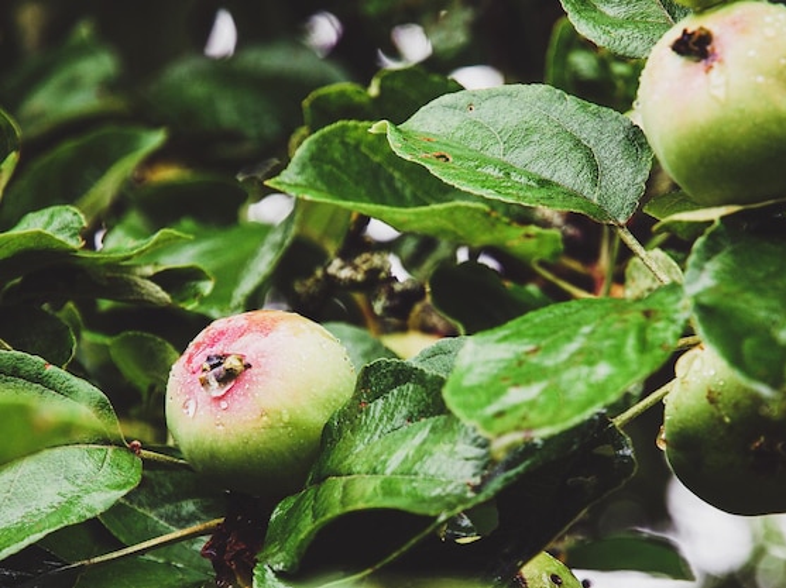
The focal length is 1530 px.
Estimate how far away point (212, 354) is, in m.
0.402
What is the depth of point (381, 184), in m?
0.503
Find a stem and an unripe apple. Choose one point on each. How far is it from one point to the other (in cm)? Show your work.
Stem: pixel (148, 544), depth ≈ 40.1 cm
Unripe apple: pixel (761, 436), depth ≈ 36.9 cm
Difference across the image ≈ 15.7 cm
Depth difference = 40.1 − 36.9 = 3.2 cm
Distance = √(difference across the image² + depth difference²) = √(15.7² + 3.2²) = 16.0 cm
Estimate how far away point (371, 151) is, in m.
0.494
